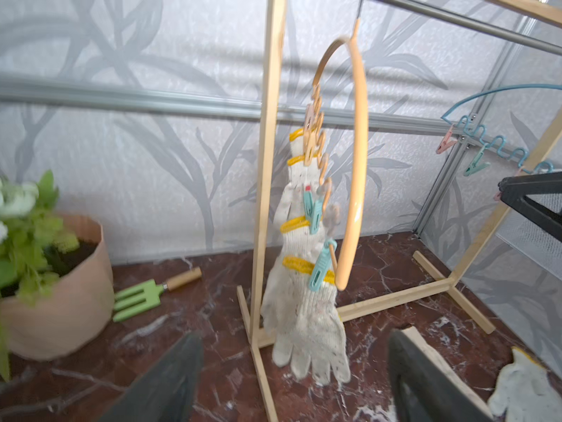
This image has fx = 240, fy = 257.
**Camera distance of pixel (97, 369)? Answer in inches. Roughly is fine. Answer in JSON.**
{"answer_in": 17}

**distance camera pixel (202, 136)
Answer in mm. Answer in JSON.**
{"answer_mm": 554}

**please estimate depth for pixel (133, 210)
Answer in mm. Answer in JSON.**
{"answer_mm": 604}

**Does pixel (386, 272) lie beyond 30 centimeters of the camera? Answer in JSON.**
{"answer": true}

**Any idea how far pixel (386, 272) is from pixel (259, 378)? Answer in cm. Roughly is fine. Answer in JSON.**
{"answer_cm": 48}

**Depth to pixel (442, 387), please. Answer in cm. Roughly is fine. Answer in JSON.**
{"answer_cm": 6}

